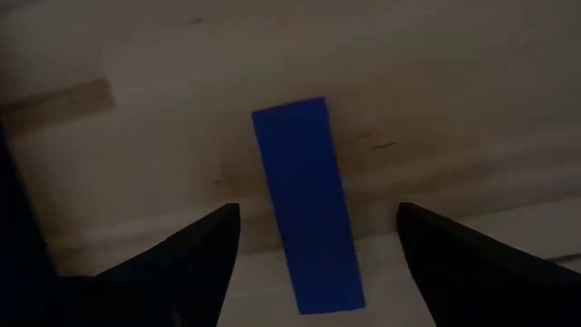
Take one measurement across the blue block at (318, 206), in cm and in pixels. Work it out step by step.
True size: about 2.6 cm
Opposite edges: (276, 215), (345, 201)
Size in pixels = sqrt((345 - 276)^2 + (215 - 201)^2) = 70 px
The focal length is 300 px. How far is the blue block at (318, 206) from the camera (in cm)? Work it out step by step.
Depth = focal length * true size / size in pixels = 300 * 2.6 / 70 = 11.1 cm
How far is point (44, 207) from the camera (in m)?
0.14
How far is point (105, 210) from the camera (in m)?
0.13
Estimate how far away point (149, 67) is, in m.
0.12
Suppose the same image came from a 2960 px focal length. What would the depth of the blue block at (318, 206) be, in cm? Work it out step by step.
Depth = focal length * true size / size in pixels = 2960 * 2.6 / 70 = 109.9 cm
